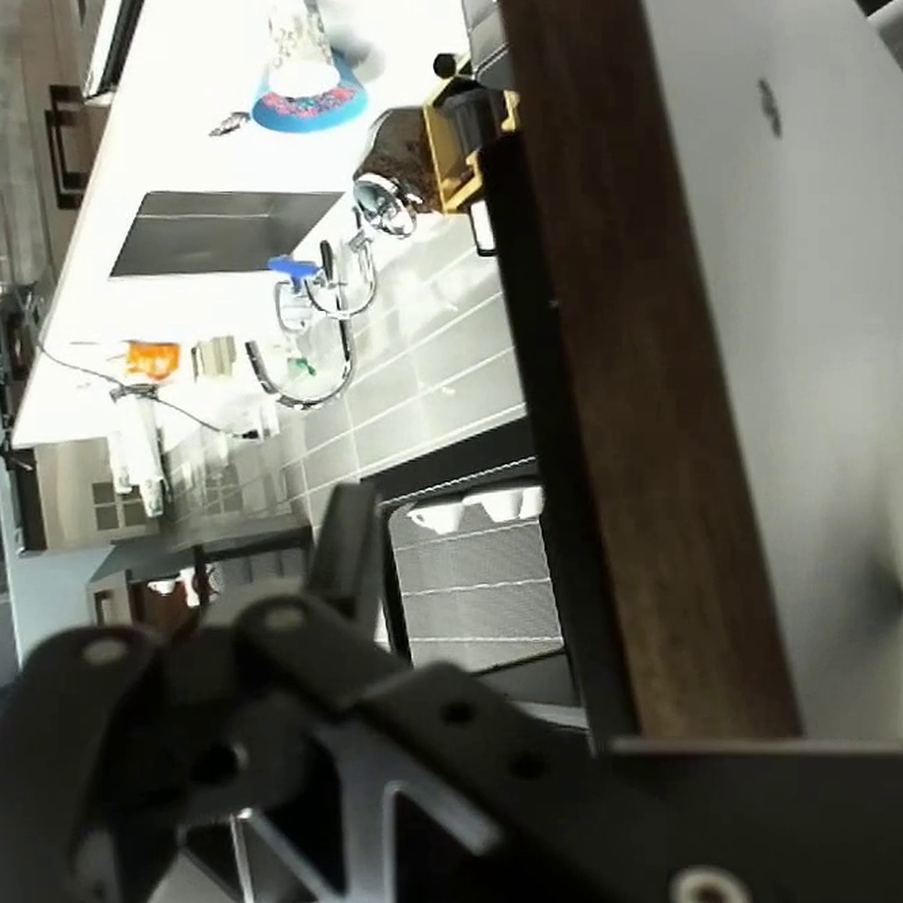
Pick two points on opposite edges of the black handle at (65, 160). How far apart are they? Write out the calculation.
Real size ≈ 27.3 cm
Edges: (59, 85), (70, 210)
Size in pixels = sqrt((70 - 59)^2 + (210 - 85)^2) = 125 px
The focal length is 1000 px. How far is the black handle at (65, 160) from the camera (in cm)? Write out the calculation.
Distance from the camera = focal length * real size / size in pixels = 1000 * 27.3 / 125 = 218.4 cm
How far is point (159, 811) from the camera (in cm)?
10.9
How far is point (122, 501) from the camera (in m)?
4.342
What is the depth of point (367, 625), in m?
0.135
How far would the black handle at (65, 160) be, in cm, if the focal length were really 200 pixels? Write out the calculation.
Distance from the camera = focal length * real size / size in pixels = 200 * 27.3 / 125 = 43.7 cm
